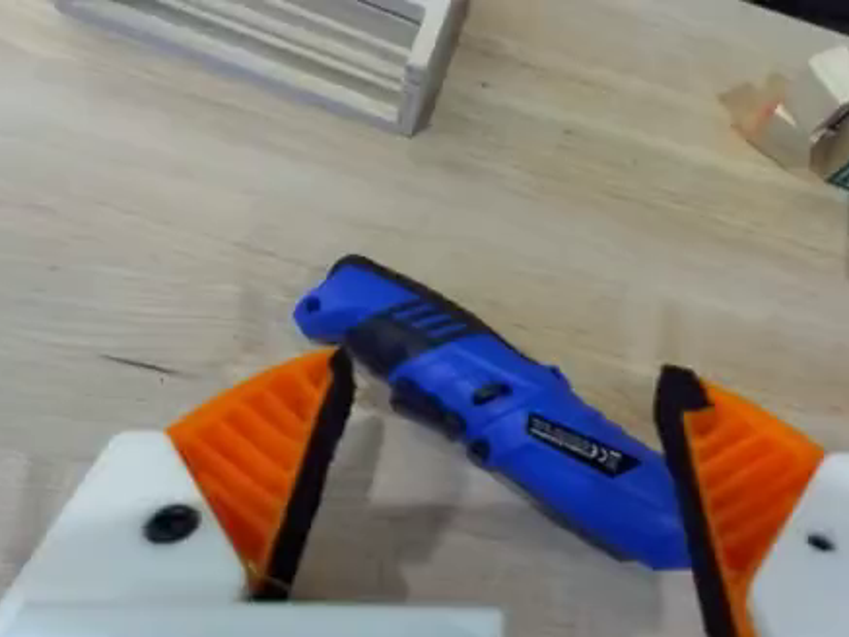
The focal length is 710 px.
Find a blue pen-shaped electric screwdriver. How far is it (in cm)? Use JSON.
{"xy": [496, 399], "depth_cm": 28.7}
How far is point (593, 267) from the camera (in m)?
0.372
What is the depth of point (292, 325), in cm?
32.5
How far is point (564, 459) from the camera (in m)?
0.277
